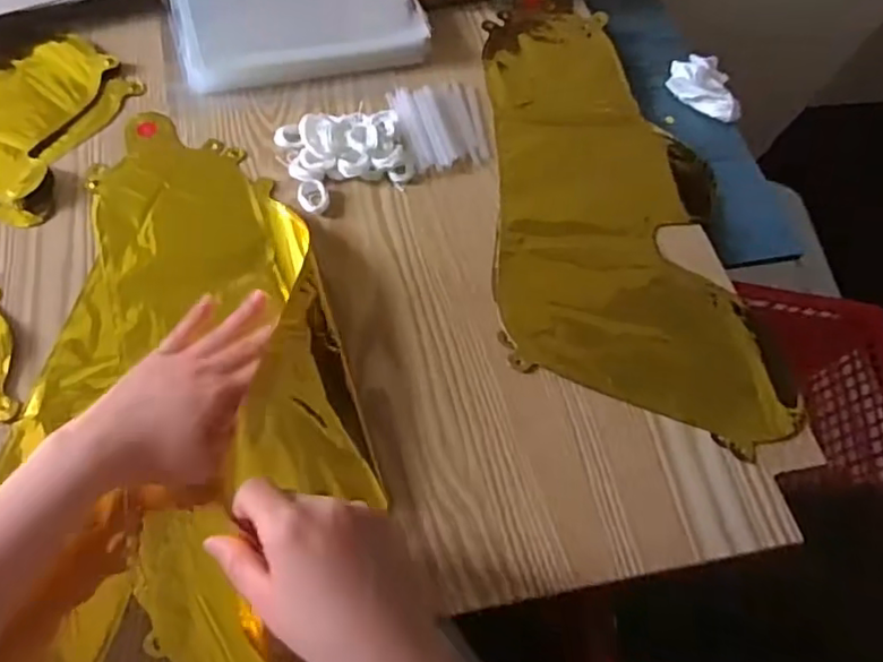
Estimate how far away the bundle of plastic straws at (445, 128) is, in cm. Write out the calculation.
Edge pixels: (400, 132), (484, 114)
Actual size: about 7.2 cm
Size in the image = sqrt((484 - 400)^2 + (132 - 114)^2) = 86 px
Focal length: about 690 px
Distance from the camera = focal length * actual size / size in the image = 690 * 7.2 / 86 = 57.8 cm
